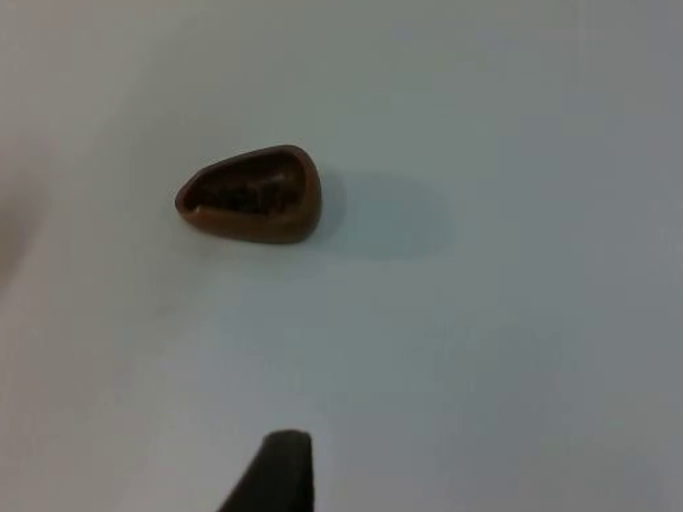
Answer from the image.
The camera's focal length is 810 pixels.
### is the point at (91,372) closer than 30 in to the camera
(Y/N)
Y.

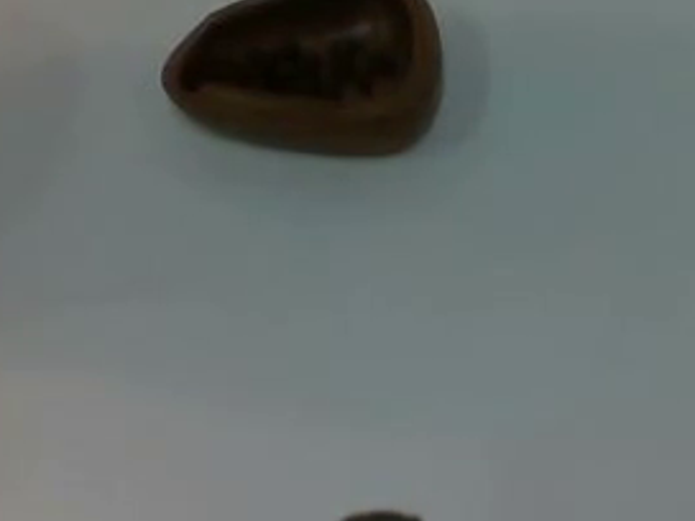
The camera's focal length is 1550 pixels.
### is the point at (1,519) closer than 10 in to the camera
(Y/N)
N.

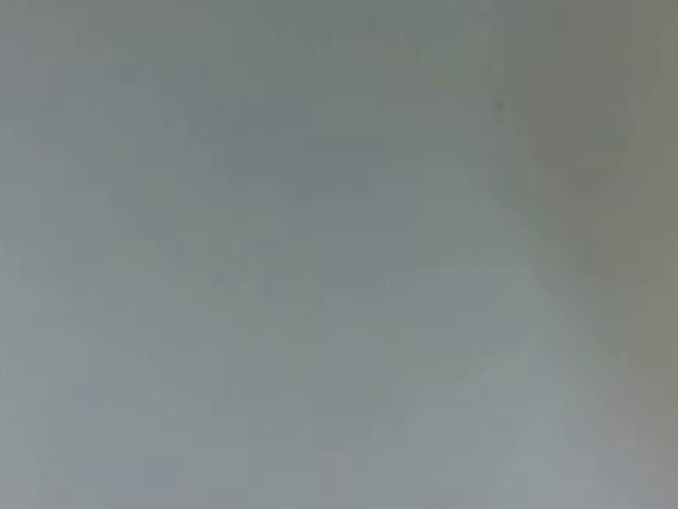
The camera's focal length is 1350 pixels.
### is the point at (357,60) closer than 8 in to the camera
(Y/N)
Y.

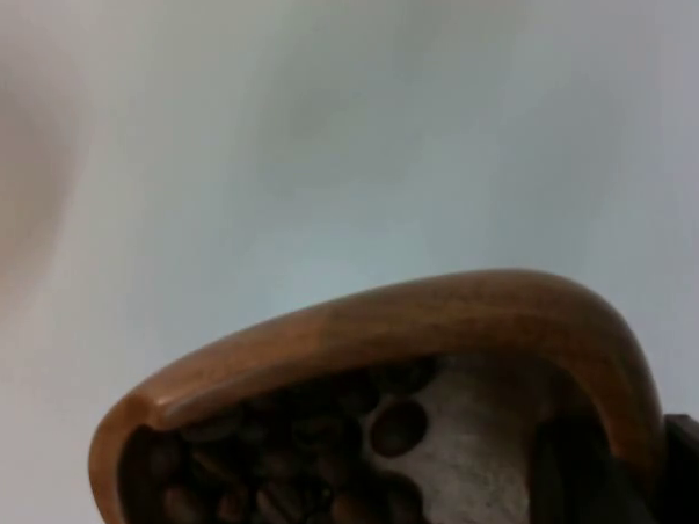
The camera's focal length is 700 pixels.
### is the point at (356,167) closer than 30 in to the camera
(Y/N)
Y.

